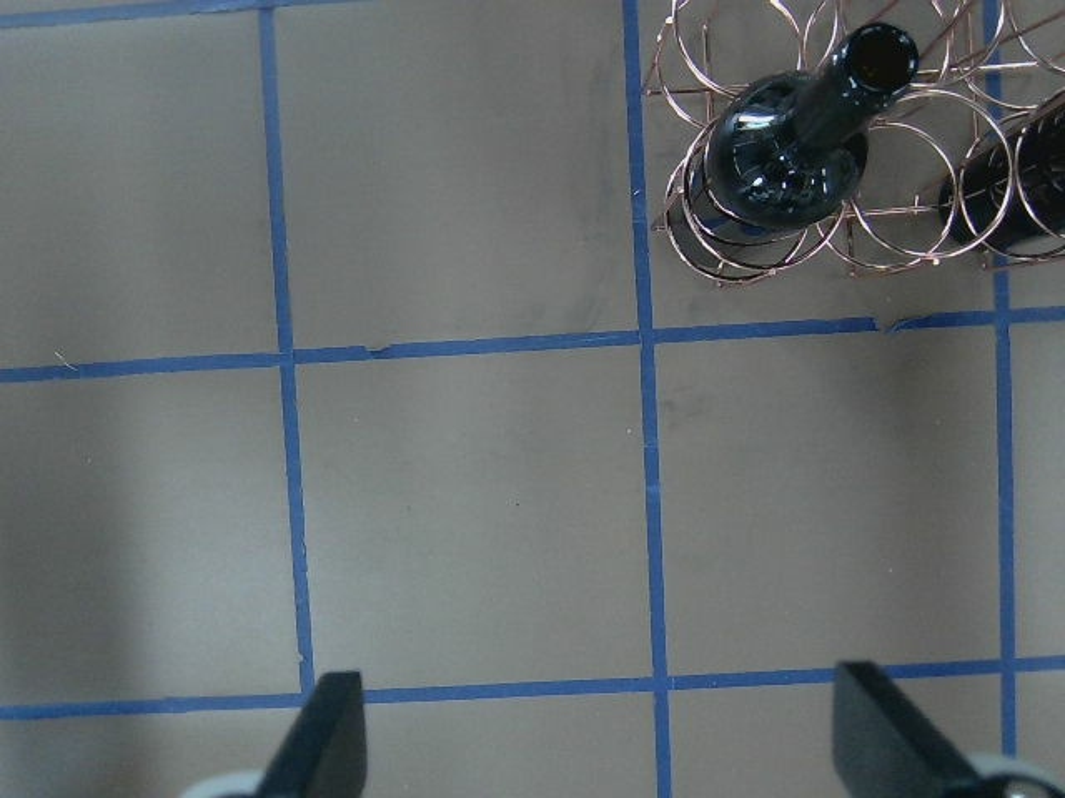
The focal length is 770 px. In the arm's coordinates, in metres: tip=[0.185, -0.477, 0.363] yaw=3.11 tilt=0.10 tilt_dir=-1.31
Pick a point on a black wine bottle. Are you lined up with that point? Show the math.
Black wine bottle: at (782, 162)
Spot straight below the gripper: (572, 485)
Gap right in the picture ~ 0.093 m
Gap up in the picture ~ 0.162 m
Picture right, in the arm's axes = (cos(yaw), sin(yaw)) = (cos(3.11), sin(3.11)) = (-1.000, 0.032)
Picture up, in the arm's axes = (-sin(yaw), cos(yaw)) = (-0.032, -1.000)
Move = gap right * picture right + gap up * picture up = 0.093 * (-1.000, 0.032) + 0.162 * (-0.032, -1.000) = (-0.098, -0.159) m
Goal = tip + move = (0.185, -0.477) + (-0.098, -0.159) = (0.087, -0.636) m
Length of the move = sqrt((-0.098)**2 + (-0.159)**2) = 0.187 m
Lined up (within 0.02 m)? 0.187 >= 0.02, so no
